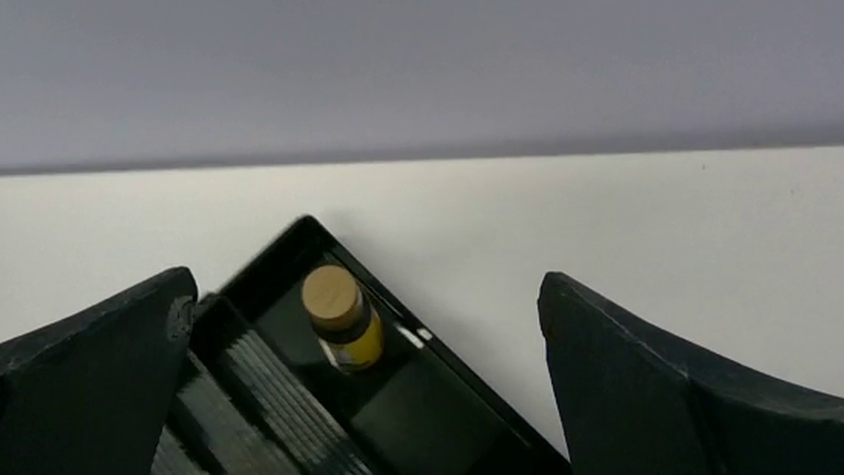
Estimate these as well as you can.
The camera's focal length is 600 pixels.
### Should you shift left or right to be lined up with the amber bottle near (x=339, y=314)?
Left.

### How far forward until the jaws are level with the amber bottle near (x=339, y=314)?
73 millimetres.

